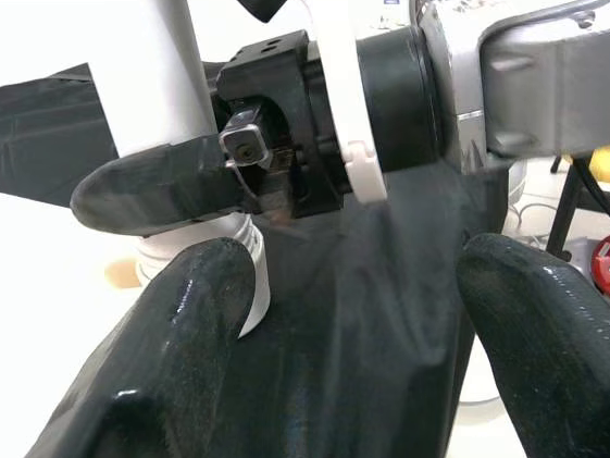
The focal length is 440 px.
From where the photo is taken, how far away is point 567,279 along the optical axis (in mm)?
68

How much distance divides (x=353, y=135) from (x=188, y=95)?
0.062 metres

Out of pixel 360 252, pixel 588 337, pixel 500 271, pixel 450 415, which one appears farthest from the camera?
pixel 360 252

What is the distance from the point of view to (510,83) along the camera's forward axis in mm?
113

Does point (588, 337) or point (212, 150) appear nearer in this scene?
point (588, 337)

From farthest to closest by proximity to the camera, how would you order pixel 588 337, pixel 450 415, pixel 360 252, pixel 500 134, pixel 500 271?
pixel 360 252
pixel 450 415
pixel 500 134
pixel 500 271
pixel 588 337

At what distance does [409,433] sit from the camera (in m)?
0.173

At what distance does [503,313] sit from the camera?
8.0 centimetres

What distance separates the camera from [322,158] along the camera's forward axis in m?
0.132

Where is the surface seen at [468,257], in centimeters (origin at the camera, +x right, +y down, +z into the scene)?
(3.6, 0.6, 9.6)

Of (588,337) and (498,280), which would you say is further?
(498,280)

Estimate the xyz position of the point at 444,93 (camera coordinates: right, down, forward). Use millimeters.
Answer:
(38, -37, 120)

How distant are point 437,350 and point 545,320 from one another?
14.3cm

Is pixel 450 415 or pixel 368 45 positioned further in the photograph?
pixel 450 415

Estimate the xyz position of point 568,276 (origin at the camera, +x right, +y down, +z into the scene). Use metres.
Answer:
(0.041, 0.008, 0.068)

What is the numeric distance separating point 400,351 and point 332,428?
48 millimetres

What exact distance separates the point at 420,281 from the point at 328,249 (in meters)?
0.057

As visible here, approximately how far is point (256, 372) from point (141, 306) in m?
0.142

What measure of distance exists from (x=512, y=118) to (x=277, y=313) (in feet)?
0.487

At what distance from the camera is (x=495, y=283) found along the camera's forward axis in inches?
3.28

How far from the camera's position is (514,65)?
11.0cm

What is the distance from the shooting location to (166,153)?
0.138 m

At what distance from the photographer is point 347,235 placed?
0.273 m
